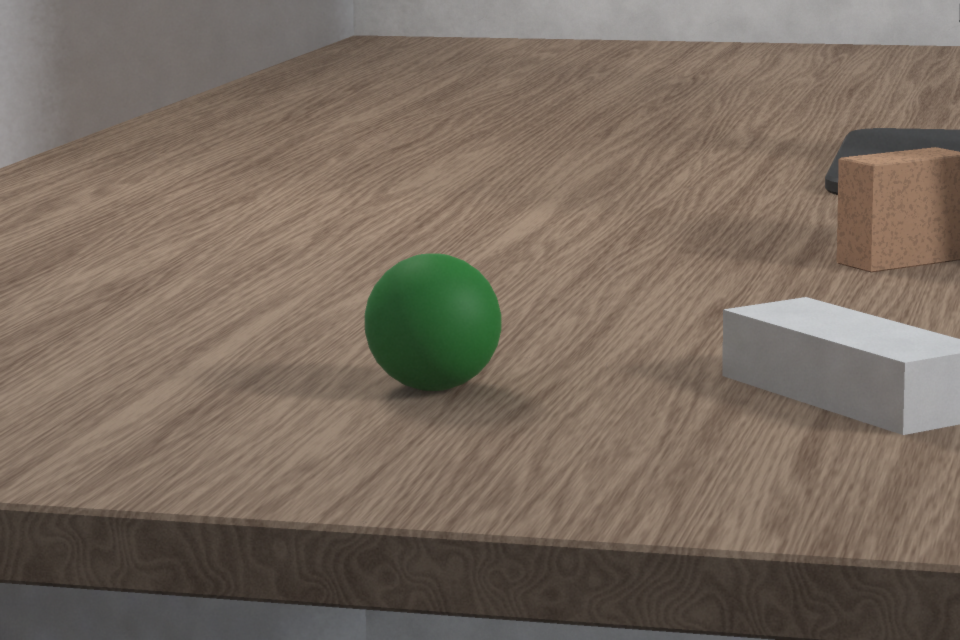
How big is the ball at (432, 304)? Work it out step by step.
True size ≈ 5.6 cm
Endpoints: (432, 253), (432, 390)
Size in pixels = 390 - 253 = 137 px
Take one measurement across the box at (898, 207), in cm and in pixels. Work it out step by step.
True size ≈ 5.9 cm
Endpoints: (898, 151), (898, 268)
Size in pixels = 268 - 151 = 117 px
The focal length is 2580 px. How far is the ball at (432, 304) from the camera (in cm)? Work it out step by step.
Depth = focal length × true size / size in pixels = 2580 × 5.6 / 137 = 105.5 cm
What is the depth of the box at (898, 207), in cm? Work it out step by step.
Depth = focal length × true size / size in pixels = 2580 × 5.9 / 117 = 130.1 cm
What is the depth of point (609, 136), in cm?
175.5
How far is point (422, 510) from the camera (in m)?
0.900
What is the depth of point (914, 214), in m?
1.302
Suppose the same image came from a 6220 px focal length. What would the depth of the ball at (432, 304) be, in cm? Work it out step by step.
Depth = focal length × true size / size in pixels = 6220 × 5.6 / 137 = 254.2 cm
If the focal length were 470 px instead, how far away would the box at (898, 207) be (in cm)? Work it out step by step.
Depth = focal length × true size / size in pixels = 470 × 5.9 / 117 = 23.7 cm
